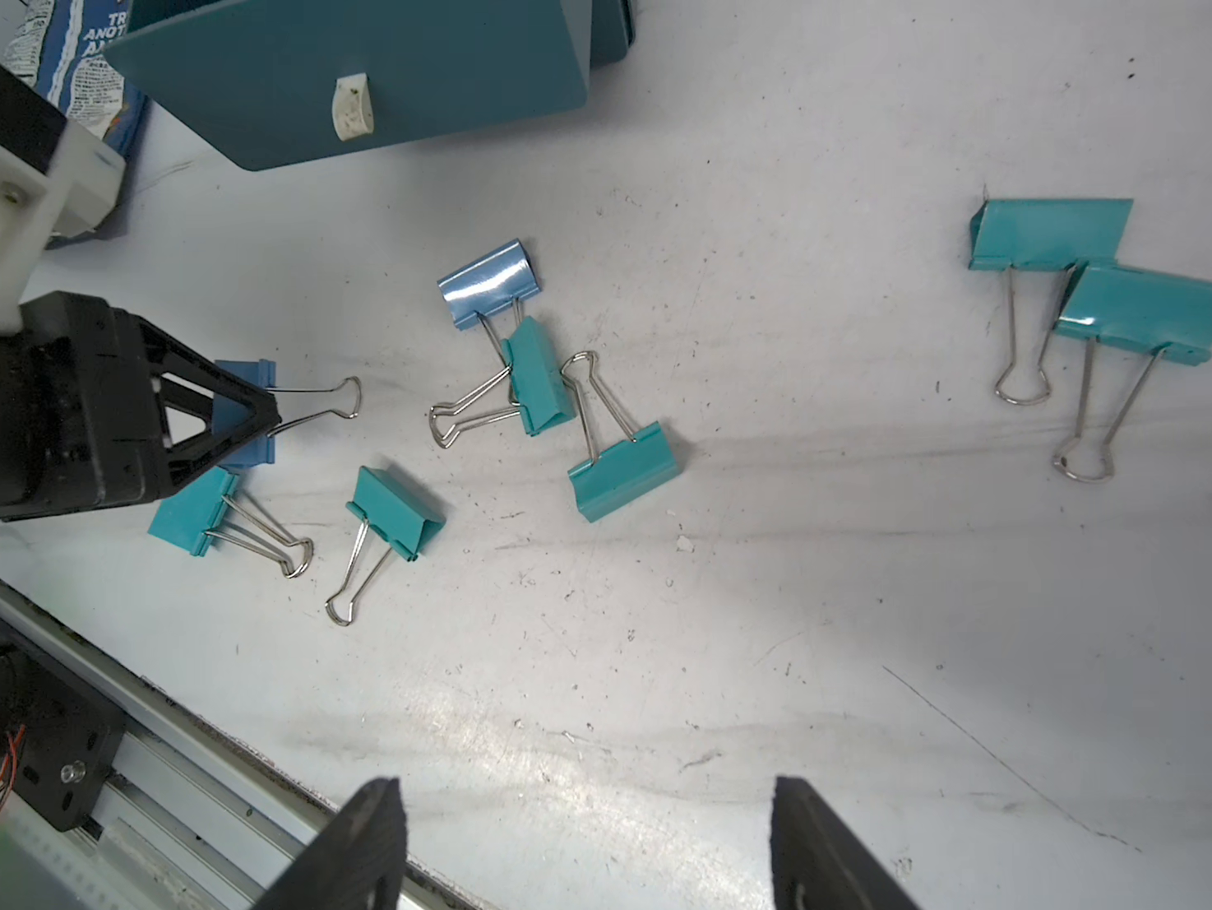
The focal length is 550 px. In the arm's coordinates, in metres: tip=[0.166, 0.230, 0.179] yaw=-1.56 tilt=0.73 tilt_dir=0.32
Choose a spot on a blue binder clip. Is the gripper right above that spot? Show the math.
Blue binder clip: at (1163, 317)
Where the gripper would land: (685, 697)
Error right in the image ~ 0.193 m
Error up in the image ~ 0.142 m
Image right, in the arm's axes = (cos(yaw), sin(yaw)) = (cos(-1.56), sin(-1.56)) = (0.011, -1.000)
Image up, in the arm's axes = (-sin(yaw), cos(yaw)) = (1.000, 0.011)
Move = error right * image right + error up * image up = 0.193 * (0.011, -1.000) + 0.142 * (1.000, 0.011) = (0.144, -0.191) m
New position = tip + move = (0.166, 0.230) + (0.144, -0.191) = (0.310, 0.039) m
Distance to move = sqrt(0.144**2 + (-0.191)**2) = 0.239 m
Lined up (within 0.02 m)? 0.239 >= 0.02, so no
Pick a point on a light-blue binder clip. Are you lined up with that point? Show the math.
Light-blue binder clip: at (1026, 234)
Where the gripper would land: (685, 697)
Error right in the image ~ 0.151 m
Error up in the image ~ 0.181 m
Image right, in the arm's axes = (cos(yaw), sin(yaw)) = (cos(-1.56), sin(-1.56)) = (0.011, -1.000)
Image up, in the arm's axes = (-sin(yaw), cos(yaw)) = (1.000, 0.011)
Move = error right * image right + error up * image up = 0.151 * (0.011, -1.000) + 0.181 * (1.000, 0.011) = (0.183, -0.149) m
New position = tip + move = (0.166, 0.230) + (0.183, -0.149) = (0.349, 0.081) m
Distance to move = sqrt(0.183**2 + (-0.149)**2) = 0.236 m
Lined up (within 0.02 m)? 0.236 >= 0.02, so no
